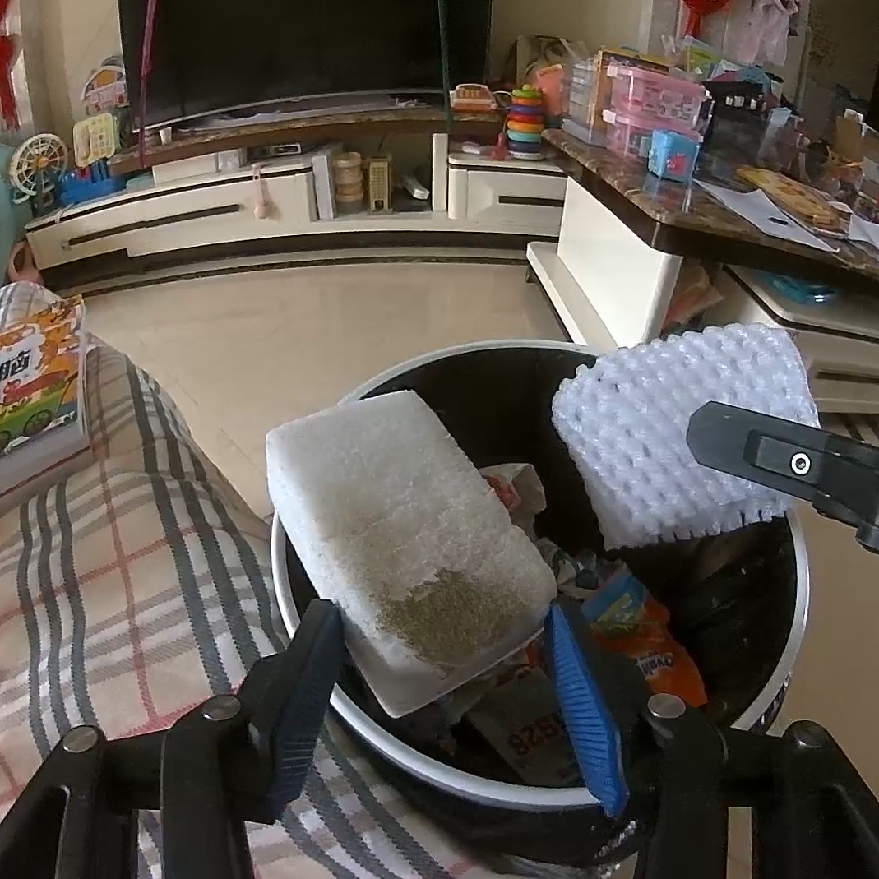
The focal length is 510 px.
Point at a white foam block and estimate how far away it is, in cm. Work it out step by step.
Pixel: (395, 511)
Edges: (314, 588), (491, 487)
Span in pixels = √((491 - 314)² + (588 - 487)²) = 204 px
True span ≈ 5.0 cm
Depth = focal length × true span / span in pixels = 510 × 5.0 / 204 = 12.5 cm
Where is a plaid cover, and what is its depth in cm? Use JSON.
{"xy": [25, 659], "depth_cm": 14.0}
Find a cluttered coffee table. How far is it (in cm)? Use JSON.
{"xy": [724, 223], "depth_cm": 62.6}
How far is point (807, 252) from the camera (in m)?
0.621
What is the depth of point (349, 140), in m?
1.293
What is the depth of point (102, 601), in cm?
16.0
